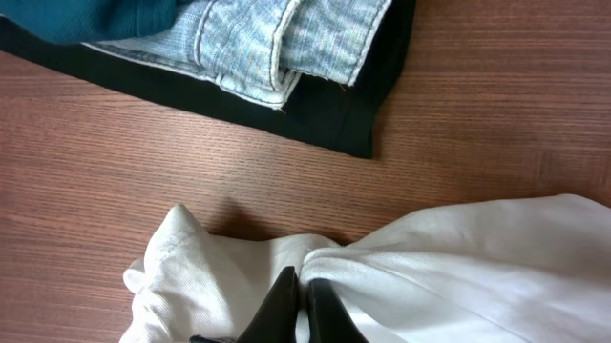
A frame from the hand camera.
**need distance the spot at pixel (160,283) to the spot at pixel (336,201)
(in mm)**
It comes to 113 millimeters.

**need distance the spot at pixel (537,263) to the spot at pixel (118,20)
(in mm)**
It comes to 250 millimeters.

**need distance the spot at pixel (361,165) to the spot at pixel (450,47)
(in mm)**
It comes to 92 millimeters.

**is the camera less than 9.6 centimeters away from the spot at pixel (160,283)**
no

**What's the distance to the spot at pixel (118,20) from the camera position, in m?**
0.13 meters, roughly.

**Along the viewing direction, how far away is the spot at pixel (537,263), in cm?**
The camera is 18 centimeters from the spot at pixel (537,263).

